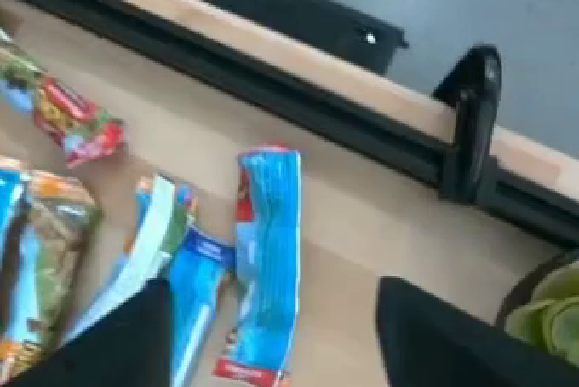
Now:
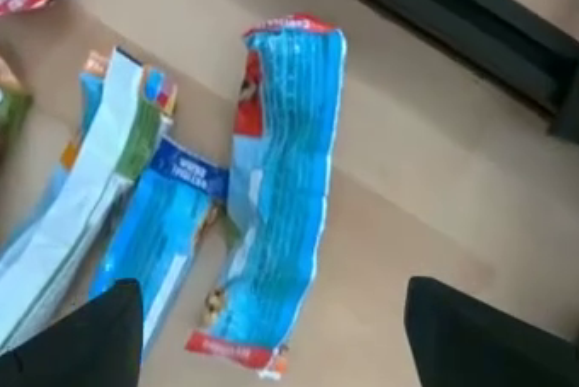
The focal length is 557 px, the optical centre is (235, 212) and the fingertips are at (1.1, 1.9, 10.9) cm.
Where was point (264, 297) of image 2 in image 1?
[266, 329]
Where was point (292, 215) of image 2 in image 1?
[277, 269]
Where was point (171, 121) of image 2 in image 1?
[194, 218]
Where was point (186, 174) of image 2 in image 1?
[207, 252]
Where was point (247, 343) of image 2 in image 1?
[257, 365]
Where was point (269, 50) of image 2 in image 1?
[252, 164]
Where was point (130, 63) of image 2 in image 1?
[166, 183]
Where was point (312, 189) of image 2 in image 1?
[288, 251]
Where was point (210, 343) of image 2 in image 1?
[230, 366]
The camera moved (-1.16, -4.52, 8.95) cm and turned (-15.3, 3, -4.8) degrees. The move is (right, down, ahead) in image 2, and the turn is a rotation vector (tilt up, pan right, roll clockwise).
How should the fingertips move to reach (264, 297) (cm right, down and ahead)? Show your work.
Same point in image 1: (266, 329)
Lens distortion: small
Corrected for the turn = (266, 329) rotated by (15.3, -3, 4.8) degrees = (233, 180)
Shift in y = 180 - 297 = -117 px
Pixels from centre = 180 - 212 = -32 px
Depth = (focal length * move down - pixels from centre * move ahead) / shift = (557 * (-4.52) - (-32) * 8.95) / (-117) = (-2517.64 - (-286.4)) / (-117) = -2231.24 / (-117) = 19.1 cm
Right of the camera = (x - centre x) * depth / focal length = (264 - 235) * 19.1 / 557 = 1.0 cm
Down from the camera = (y - centre y) * depth / focal length = (297 - 212) * 19.1 / 557 = 2.9 cm
Offset = (right, down, depth) - fingertips = (1.0, 2.9, 19.1) - (1.1, 1.9, 10.9) = (-0.1, 1.0, 8.2) cm
If I closed now, would that point be between the fingertips? no
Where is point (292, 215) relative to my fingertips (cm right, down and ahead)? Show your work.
Same point in image 1: (277, 269)
Lens distortion: small
Corrected for the turn = (277, 269) rotated by (15.3, -3, 4.8) degrees = (249, 122)
Shift in y = 122 - 215 = -93 px
Pixels from centre = 122 - 212 = -90 px
Depth = (focal length * move down - pixels from centre * move ahead) / shift = (557 * (-4.52) - (-90) * 8.95) / (-93) = (-2517.64 - (-805.5)) / (-93) = -1712.14 / (-93) = 18.4 cm
Right of the camera = (x - centre x) * depth / focal length = (292 - 235) * 18.4 / 557 = 1.9 cm
Down from the camera = (y - centre y) * depth / focal length = (215 - 212) * 18.4 / 557 = 0.1 cm
Offset = (right, down, depth) - fingertips = (1.9, 0.1, 18.4) - (1.1, 1.9, 10.9) = (0.8, -1.8, 7.5) cm
If I closed now, would that point be between the fingertips? no
